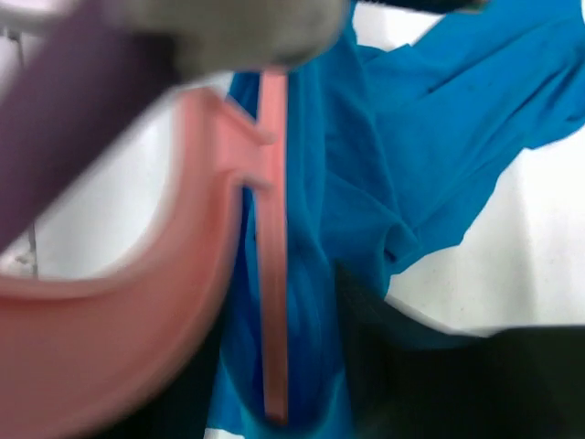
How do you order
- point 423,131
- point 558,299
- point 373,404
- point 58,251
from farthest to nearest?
point 558,299
point 423,131
point 58,251
point 373,404

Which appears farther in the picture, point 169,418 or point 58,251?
point 58,251

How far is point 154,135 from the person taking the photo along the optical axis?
11.63 inches

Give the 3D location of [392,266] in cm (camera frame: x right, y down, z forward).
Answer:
(8.6, 3.9, 31.7)

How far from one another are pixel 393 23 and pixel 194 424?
379mm

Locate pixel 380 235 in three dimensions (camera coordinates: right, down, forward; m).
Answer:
(0.066, 0.010, 0.275)

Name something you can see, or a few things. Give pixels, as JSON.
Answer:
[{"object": "hanger bar", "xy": [272, 274]}]

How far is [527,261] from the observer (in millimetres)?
379

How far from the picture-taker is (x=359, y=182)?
28.7cm

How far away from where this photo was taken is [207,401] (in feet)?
0.31

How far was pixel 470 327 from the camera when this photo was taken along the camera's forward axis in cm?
36.0

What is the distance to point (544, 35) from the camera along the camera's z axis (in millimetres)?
353

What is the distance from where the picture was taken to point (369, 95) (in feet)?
0.98

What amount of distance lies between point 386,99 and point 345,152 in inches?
2.72

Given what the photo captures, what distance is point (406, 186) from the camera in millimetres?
311

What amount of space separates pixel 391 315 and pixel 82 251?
268 millimetres

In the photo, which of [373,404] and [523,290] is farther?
[523,290]
